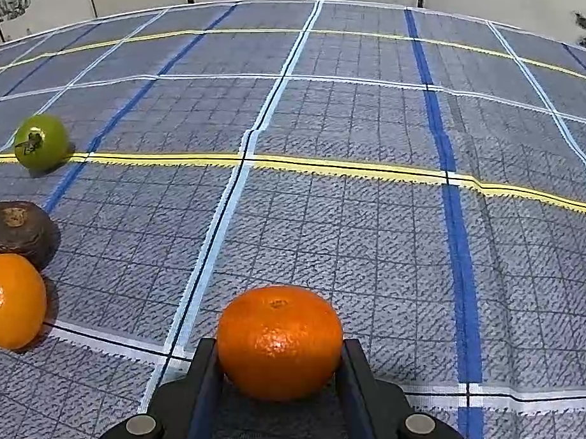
If this photo were rotated 180 degrees, which side would the dark brown fruit at pixel x=23, y=228 be on, left or right?
right
To shift a zoomed-in viewing window from the green fruit at pixel x=41, y=139 over to the orange fruit at pixel x=278, y=335, would the window move right or left?
right
Ranking the objects by how close they appear to the image's bottom edge, closest first, does the orange fruit at pixel x=278, y=335 rank above the dark brown fruit at pixel x=23, y=228?
yes
As the camera sees it, on which side, left or right, is the green fruit at pixel x=41, y=139 free to be touched without a sideways swipe also catching the orange fruit at pixel x=278, y=335?
left
A person stands in front of the camera, facing it. Which of their hands, right or left, is nearer to the dark brown fruit at pixel x=23, y=228?
right
By the rule that equal-sized things look smaller with distance, which of two equal-sized objects at these positions would seem smallest, the orange fruit at pixel x=278, y=335 or the dark brown fruit at pixel x=23, y=228?
the dark brown fruit
